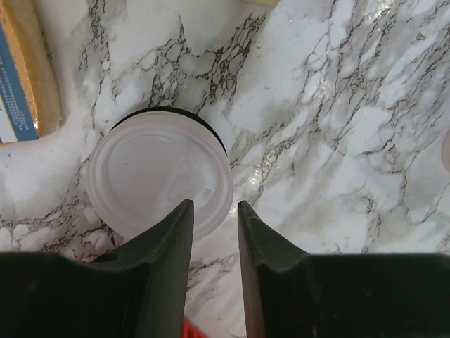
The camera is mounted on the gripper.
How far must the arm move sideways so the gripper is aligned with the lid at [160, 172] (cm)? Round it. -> left: 4
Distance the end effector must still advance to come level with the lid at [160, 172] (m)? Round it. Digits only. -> 0.03
